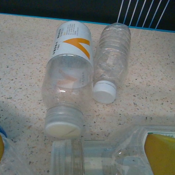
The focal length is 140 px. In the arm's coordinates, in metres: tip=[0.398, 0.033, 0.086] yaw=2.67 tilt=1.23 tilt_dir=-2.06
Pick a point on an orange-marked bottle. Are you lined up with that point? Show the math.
Orange-marked bottle: at (67, 76)
Going straight down, the gripper lands at: (69, 171)
Offset right in the image ≈ -0.005 m
Offset up in the image ≈ 0.091 m
Image right, in the arm's axes = (cos(yaw), sin(yaw)) = (cos(2.67), sin(2.67)) = (-0.891, 0.454)
Image up, in the arm's axes = (-sin(yaw), cos(yaw)) = (-0.454, -0.891)
Move = offset right × image right + offset up × image up = -0.005 × (-0.891, 0.454) + 0.091 × (-0.454, -0.891) = (-0.037, -0.083) m
Goal = tip + move = (0.398, 0.033) + (-0.037, -0.083) = (0.361, -0.050) m
Length of the move = √((-0.037)² + (-0.083)²) = 0.091 m
Lined up (within 0.02 m)? 0.091 ≥ 0.02, so no
